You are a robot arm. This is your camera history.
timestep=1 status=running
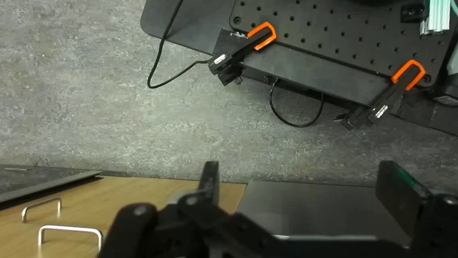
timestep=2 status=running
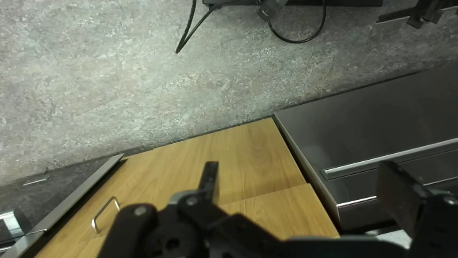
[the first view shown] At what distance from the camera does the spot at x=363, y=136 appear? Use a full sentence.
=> From the lens, the spot at x=363, y=136 is about 44.0 inches away.
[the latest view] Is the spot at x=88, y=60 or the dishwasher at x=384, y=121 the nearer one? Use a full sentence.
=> Checking the spot at x=88, y=60 against the dishwasher at x=384, y=121, the one with less depth is the dishwasher at x=384, y=121.
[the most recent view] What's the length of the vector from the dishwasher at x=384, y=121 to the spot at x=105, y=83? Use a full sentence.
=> The distance from the dishwasher at x=384, y=121 to the spot at x=105, y=83 is 38.7 inches.
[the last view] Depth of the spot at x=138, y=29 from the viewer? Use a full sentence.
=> The estimated depth of the spot at x=138, y=29 from the camera is 43.4 inches.
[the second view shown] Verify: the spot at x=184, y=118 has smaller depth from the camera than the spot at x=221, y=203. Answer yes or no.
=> No
